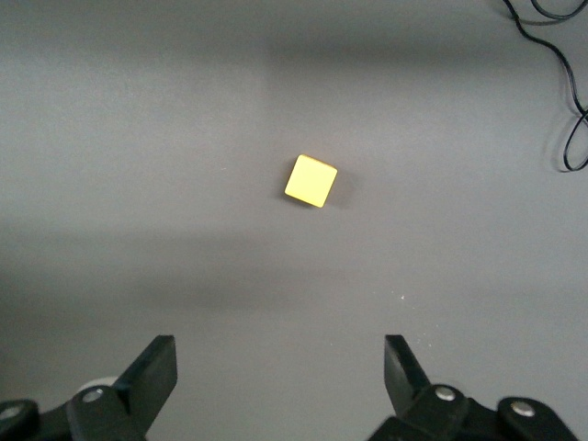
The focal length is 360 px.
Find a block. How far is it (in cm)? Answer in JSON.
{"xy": [310, 182], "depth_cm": 43.3}
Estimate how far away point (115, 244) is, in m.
0.510
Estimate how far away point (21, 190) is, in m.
0.499
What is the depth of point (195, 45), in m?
0.453
